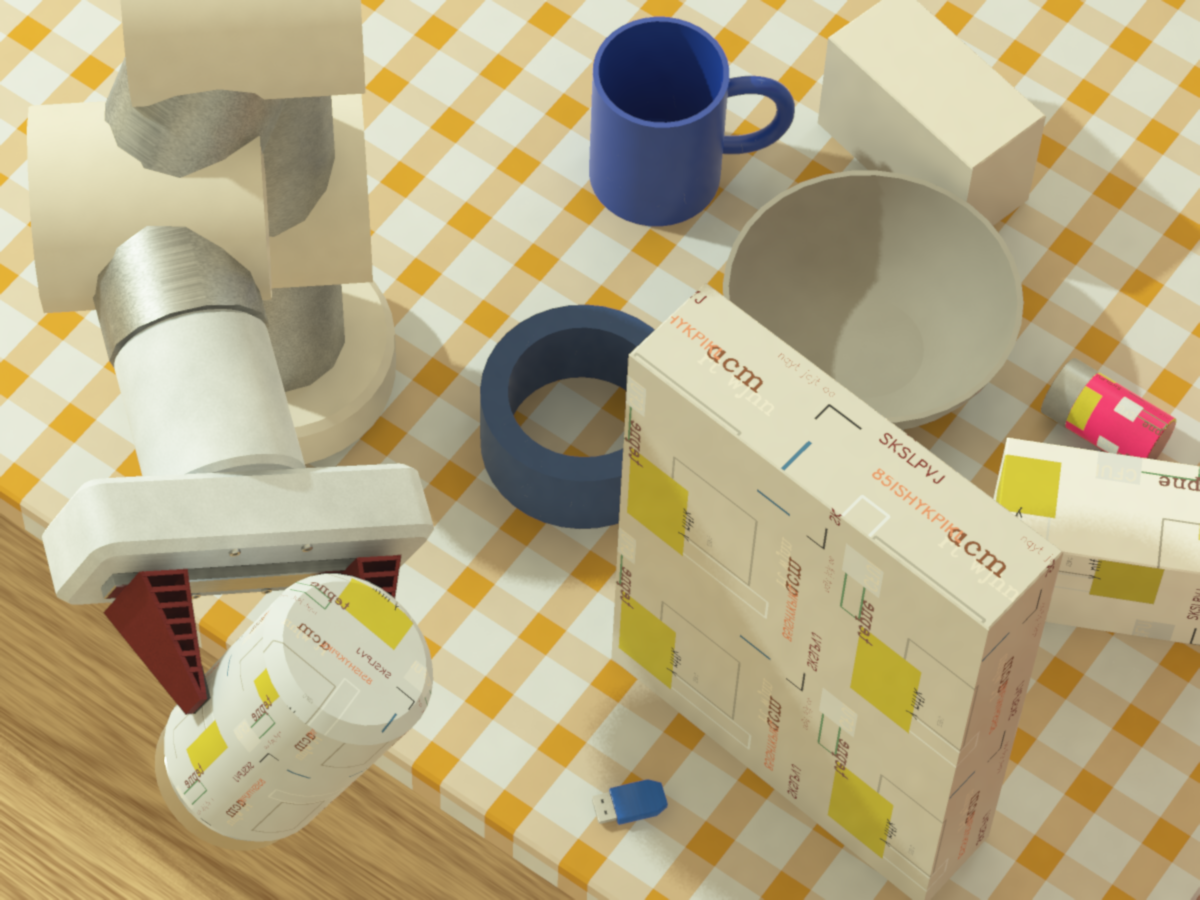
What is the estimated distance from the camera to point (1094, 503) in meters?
1.869

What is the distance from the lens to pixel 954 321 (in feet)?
6.534

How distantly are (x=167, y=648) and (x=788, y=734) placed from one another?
35.8 centimetres

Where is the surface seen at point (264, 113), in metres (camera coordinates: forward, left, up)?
(1.642, 0.143, 0.144)

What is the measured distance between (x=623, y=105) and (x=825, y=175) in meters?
0.127

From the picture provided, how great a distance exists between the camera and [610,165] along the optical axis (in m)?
2.000

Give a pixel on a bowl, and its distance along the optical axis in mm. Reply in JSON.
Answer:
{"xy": [882, 289], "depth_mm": 2008}

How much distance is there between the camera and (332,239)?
5.925 feet

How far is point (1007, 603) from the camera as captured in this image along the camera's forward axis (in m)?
1.597

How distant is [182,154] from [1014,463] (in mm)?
470

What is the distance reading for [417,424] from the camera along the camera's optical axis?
1.965m

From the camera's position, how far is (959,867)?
1.844 meters

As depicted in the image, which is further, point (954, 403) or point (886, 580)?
point (954, 403)

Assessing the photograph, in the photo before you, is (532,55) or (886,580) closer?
(886,580)

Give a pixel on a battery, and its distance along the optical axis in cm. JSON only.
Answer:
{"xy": [1107, 413], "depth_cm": 194.2}

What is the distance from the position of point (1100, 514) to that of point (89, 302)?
514mm

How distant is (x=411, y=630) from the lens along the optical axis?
5.135ft

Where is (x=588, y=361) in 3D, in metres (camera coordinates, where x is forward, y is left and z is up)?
(1.968, 0.006, 0.045)

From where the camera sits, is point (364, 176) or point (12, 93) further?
point (12, 93)
